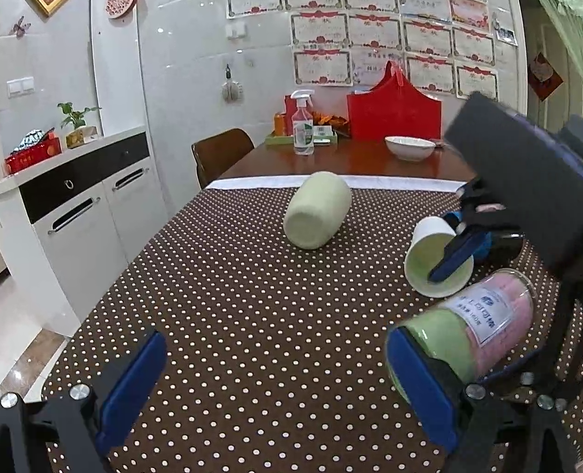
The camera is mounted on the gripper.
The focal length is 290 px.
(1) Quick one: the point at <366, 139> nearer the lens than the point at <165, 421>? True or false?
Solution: False.
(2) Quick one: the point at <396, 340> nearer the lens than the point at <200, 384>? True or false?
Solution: True.
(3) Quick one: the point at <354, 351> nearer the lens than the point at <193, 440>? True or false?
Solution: False.
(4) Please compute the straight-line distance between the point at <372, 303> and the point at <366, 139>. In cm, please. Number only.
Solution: 106
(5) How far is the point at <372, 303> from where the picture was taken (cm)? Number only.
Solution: 27
